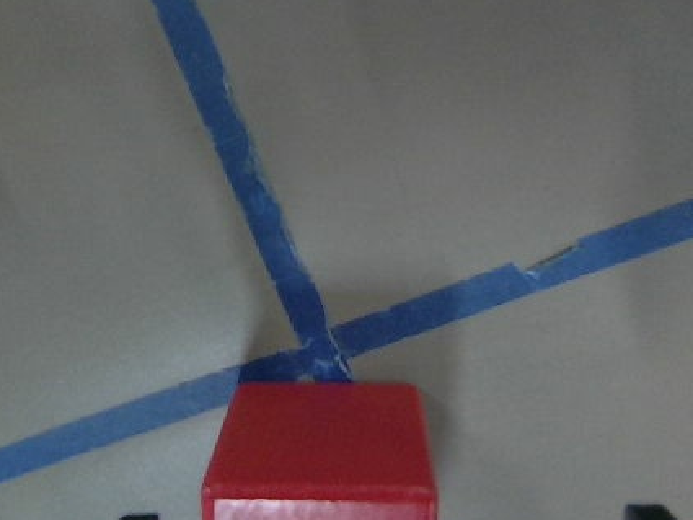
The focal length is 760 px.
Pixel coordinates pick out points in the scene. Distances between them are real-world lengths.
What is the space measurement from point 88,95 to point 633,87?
0.130m

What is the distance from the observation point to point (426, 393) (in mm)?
204

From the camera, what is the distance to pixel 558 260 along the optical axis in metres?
0.193

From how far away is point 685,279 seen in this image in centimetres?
19.4

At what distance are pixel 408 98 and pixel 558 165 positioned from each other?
4.0 centimetres

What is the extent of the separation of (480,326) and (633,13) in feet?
0.275

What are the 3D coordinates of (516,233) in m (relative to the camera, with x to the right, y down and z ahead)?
(0.042, -0.007, 0.191)

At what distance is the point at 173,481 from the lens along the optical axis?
0.697ft

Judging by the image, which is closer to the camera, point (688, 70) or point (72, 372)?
point (688, 70)

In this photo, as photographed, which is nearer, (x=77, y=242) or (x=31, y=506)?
(x=77, y=242)

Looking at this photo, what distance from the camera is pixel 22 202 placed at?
0.190 meters

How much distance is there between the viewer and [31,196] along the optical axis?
18.9cm

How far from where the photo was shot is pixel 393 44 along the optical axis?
0.585ft

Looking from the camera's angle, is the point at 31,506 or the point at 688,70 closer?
the point at 688,70

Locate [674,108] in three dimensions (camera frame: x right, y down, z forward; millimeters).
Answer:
(78, -36, 182)

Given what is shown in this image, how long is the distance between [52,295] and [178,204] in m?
0.042

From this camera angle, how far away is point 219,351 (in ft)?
0.660

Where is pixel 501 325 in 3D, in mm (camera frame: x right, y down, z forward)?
(40, 17, 198)

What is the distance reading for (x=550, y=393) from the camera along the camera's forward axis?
0.203 m

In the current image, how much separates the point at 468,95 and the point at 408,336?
6.3cm

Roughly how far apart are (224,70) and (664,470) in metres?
0.158
